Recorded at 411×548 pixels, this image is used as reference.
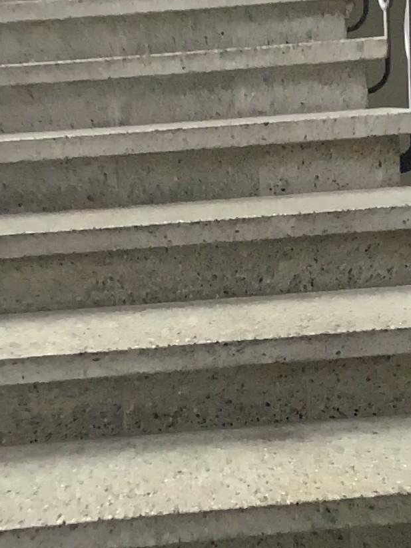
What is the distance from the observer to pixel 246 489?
1498 mm

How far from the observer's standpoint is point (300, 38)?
106 inches

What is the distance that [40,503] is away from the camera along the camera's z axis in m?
1.50

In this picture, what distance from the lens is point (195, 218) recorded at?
1.99 meters

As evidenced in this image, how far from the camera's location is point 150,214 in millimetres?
2006

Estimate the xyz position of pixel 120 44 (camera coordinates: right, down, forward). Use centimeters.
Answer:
(-22, -59, 271)

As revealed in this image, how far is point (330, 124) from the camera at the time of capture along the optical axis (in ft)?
7.53

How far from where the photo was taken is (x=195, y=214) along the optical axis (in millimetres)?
1989

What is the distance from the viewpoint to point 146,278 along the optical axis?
2.02 metres

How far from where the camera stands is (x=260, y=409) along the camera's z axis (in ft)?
5.79

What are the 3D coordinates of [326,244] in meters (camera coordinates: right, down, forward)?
(0.23, -0.06, 2.01)

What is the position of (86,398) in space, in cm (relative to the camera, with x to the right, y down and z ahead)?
(-20, 21, 176)
